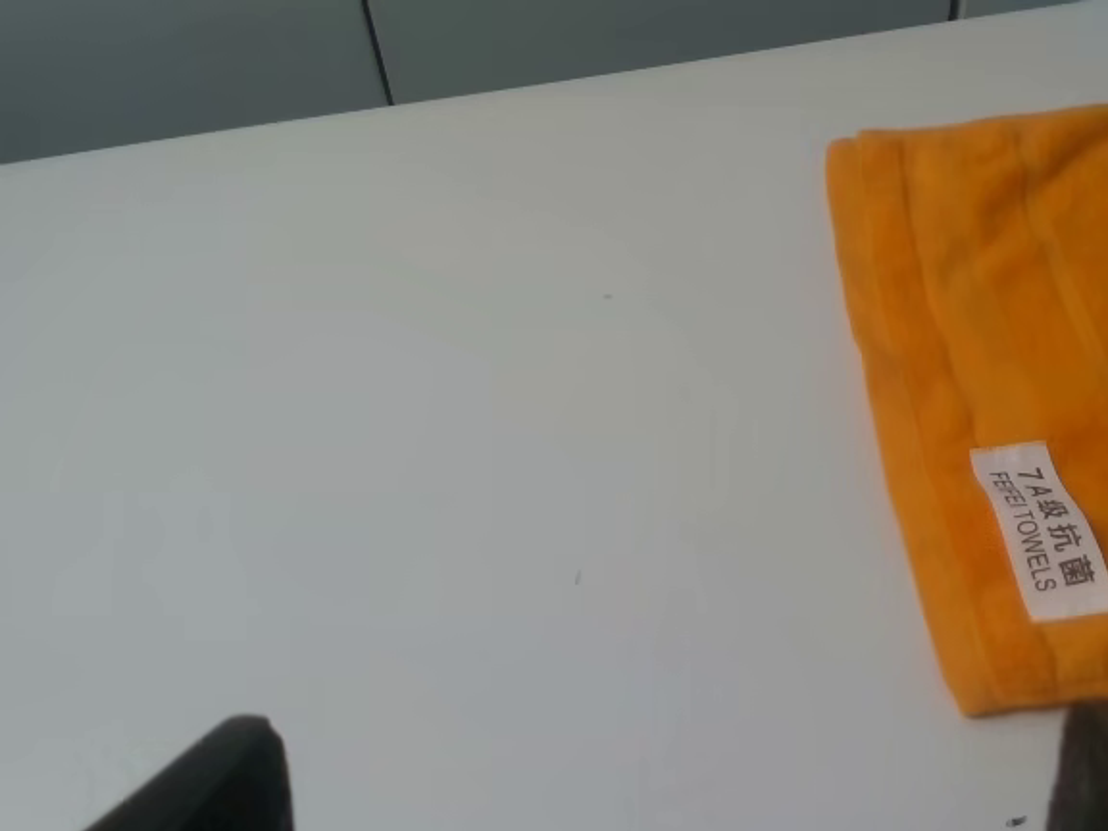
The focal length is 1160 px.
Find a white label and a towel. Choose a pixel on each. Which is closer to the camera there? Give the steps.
White label: pixel (1062, 576), depth ≈ 42.8 cm
Towel: pixel (1035, 260), depth ≈ 52.9 cm
Depths: 42.8 < 52.9
Answer: white label
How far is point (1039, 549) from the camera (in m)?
0.433
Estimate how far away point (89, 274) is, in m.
0.579
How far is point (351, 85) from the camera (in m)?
0.788
